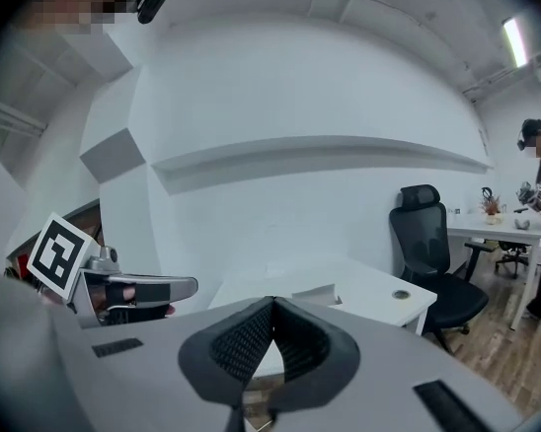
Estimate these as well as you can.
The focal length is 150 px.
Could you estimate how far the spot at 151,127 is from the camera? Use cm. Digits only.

64.4

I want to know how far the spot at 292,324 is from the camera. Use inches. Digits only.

3.1

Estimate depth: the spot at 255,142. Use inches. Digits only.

27.9

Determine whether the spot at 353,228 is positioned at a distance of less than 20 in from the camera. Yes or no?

No

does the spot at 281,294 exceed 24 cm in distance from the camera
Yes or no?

Yes

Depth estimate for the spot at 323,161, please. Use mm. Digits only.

875

